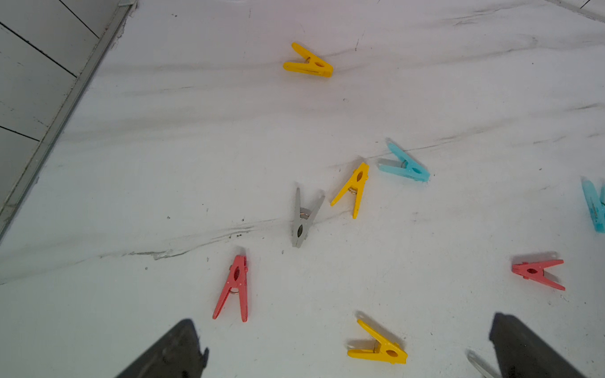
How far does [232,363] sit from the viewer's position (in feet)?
0.986

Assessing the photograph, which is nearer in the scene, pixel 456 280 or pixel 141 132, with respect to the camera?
pixel 456 280

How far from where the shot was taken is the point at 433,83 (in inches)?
13.39

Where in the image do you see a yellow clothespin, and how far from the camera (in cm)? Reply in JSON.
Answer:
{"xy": [381, 347], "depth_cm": 29.2}

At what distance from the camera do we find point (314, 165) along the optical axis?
1.070ft

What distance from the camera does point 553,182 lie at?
1.056ft

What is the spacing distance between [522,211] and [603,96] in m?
0.198

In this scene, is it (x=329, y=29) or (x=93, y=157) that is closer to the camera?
(x=93, y=157)

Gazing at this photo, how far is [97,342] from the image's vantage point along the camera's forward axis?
12.00 inches

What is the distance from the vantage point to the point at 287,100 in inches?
13.28

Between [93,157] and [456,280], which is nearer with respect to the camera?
[456,280]

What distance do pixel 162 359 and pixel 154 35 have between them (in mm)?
360

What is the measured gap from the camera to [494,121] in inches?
13.10

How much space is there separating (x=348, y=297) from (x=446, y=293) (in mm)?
103

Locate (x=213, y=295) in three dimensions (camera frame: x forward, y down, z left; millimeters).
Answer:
(309, 94, 82)

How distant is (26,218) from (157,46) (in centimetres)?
20.3

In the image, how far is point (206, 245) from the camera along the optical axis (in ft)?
1.035

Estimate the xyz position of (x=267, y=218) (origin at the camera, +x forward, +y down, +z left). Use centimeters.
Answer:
(31.8, 2.7, 3.4)
